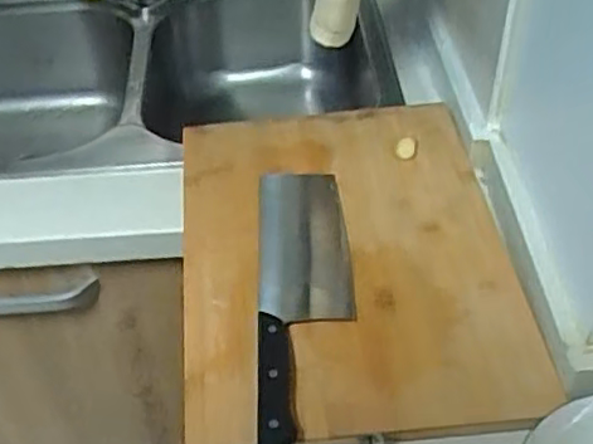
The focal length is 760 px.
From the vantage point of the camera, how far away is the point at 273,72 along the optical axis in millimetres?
1276

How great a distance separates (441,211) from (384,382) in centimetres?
20.9

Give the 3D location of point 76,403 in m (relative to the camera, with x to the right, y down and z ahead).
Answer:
(-0.306, 0.252, 1.035)

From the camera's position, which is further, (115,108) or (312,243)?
(115,108)

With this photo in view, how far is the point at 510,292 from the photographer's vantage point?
694 millimetres

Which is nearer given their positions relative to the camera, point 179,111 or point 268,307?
point 268,307

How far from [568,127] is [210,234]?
1.230ft

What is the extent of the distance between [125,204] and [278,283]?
22.4cm

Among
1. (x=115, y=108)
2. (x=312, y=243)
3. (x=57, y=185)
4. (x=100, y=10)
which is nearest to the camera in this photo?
(x=312, y=243)

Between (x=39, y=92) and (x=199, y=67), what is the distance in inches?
10.98

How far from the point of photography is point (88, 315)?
0.921 m

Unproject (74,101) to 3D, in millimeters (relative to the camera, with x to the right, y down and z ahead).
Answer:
(-373, -204, 1253)

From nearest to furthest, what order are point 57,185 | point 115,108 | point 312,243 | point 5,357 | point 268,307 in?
point 268,307
point 312,243
point 57,185
point 5,357
point 115,108

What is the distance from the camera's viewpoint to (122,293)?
88.9 centimetres

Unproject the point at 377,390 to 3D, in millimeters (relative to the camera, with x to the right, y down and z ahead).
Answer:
(65, 137, 623)

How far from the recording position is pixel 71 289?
33.53 inches

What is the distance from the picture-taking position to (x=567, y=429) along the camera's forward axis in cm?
57.1

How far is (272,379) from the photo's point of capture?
60.4cm

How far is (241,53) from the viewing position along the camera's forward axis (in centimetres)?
131.7

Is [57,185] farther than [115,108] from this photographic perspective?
No

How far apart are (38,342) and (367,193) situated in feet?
1.562

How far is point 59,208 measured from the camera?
2.692 feet

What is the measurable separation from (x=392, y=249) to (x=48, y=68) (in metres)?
0.765
